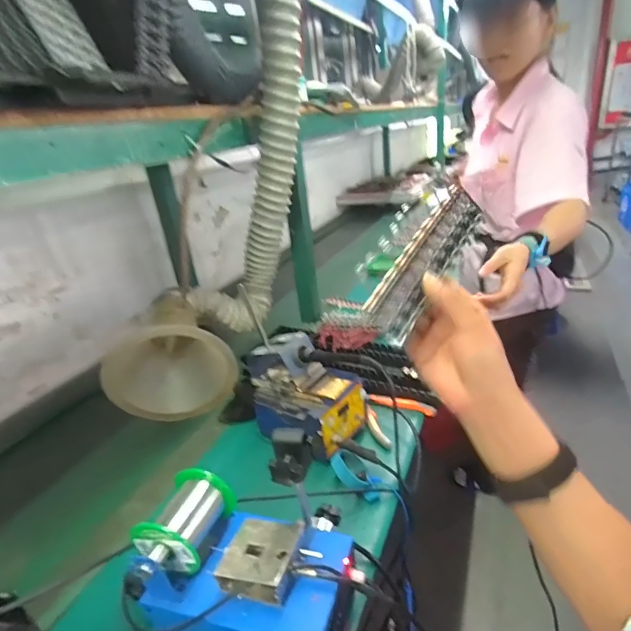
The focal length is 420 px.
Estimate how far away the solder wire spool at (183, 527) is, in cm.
43.2
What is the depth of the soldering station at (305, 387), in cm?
66.7
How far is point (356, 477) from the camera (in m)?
0.58
